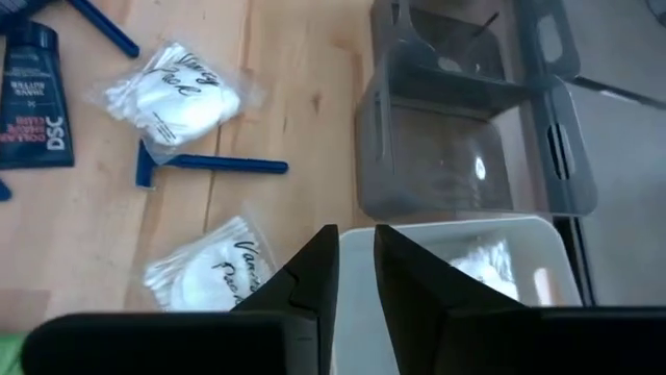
<question>Please say distance from gripper finger tip until the small dark tube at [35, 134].</question>
<answer>25.8 cm</answer>
<question>Is the white bin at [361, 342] positioned less than 50 cm from the arm's fingertips?</question>
<answer>Yes</answer>
